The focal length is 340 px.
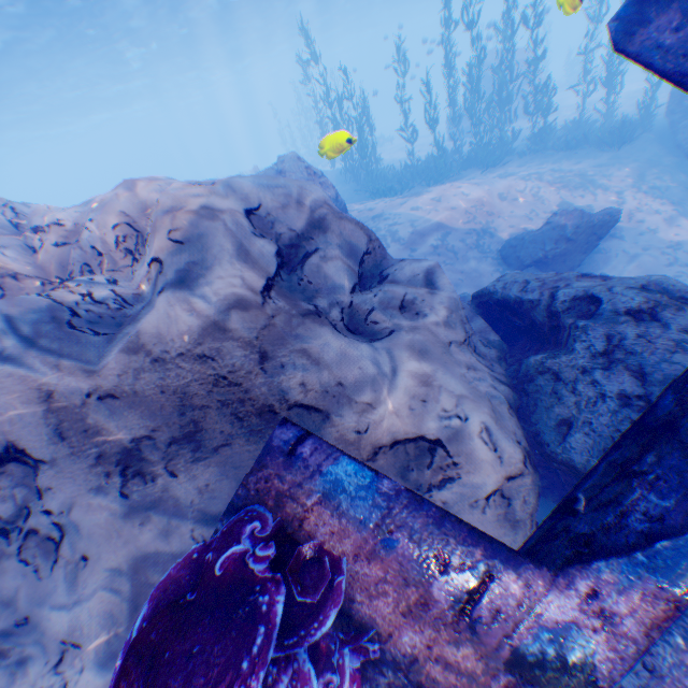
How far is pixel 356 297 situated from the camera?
4.23 meters

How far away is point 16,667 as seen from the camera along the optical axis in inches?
110

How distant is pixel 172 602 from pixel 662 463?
3.10 metres

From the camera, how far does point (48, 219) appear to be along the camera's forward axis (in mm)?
5434

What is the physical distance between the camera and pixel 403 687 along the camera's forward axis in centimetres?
201

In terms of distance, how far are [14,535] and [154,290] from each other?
8.37 ft

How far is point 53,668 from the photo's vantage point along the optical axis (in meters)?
2.83

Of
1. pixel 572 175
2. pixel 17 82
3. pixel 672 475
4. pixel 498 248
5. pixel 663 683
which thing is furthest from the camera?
pixel 17 82

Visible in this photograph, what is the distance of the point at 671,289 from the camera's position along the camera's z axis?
159 inches

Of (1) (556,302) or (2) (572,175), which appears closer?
(1) (556,302)

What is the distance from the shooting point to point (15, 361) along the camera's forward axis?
3047 millimetres

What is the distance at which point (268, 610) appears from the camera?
1815mm

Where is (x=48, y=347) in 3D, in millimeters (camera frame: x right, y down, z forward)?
(-2711, 35, 3160)

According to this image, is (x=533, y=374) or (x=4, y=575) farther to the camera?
(x=533, y=374)

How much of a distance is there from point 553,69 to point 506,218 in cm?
6406

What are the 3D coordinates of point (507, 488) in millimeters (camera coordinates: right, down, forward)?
(1609, 1419, 3377)

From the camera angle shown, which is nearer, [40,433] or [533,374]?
[40,433]

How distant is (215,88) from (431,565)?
72.9 m

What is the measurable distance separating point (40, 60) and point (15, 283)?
101ft

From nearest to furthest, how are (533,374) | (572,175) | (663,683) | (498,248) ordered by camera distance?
(663,683)
(533,374)
(498,248)
(572,175)

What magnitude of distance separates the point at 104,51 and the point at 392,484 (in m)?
37.6

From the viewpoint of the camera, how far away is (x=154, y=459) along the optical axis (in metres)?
3.48

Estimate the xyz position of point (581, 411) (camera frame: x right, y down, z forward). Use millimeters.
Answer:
(2468, 700, 3582)
